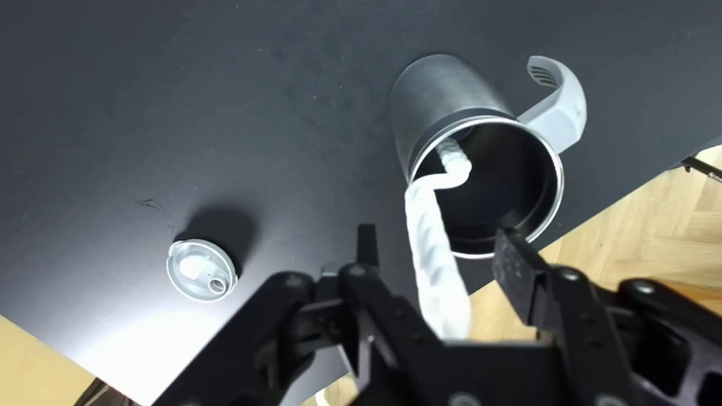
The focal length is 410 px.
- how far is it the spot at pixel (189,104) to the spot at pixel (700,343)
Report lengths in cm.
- around 46.0 cm
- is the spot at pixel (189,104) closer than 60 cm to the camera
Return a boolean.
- true
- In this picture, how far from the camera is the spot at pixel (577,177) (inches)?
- around 18.2 in
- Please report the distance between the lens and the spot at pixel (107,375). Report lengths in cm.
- around 64.1 cm
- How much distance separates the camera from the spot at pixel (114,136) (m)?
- around 0.464 m
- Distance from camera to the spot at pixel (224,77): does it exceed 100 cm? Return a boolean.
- false
